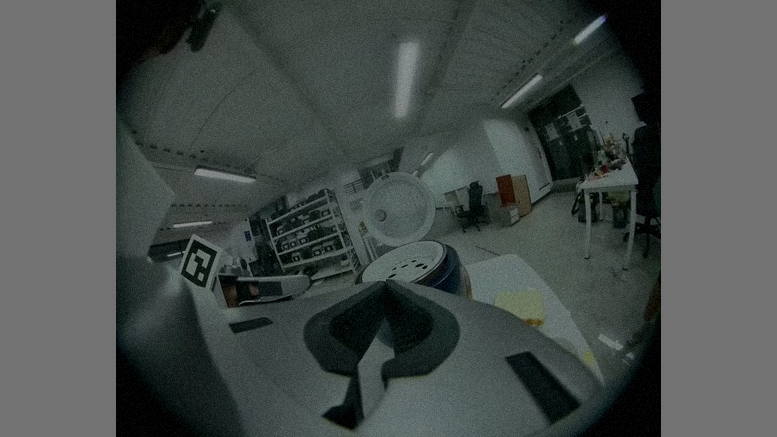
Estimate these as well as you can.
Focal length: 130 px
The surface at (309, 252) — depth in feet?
9 ft.
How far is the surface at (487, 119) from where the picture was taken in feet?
7 ft.
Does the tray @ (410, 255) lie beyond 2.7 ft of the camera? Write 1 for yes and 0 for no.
0
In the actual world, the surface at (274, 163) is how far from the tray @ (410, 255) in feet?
11 ft.
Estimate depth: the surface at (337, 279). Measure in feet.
9 ft.
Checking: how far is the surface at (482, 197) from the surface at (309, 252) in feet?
14 ft.
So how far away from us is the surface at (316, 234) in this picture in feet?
9 ft.
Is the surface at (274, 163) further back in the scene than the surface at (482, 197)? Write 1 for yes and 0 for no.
0
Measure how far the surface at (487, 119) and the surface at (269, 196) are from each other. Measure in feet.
20 ft.
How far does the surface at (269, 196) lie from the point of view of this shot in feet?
10 ft.
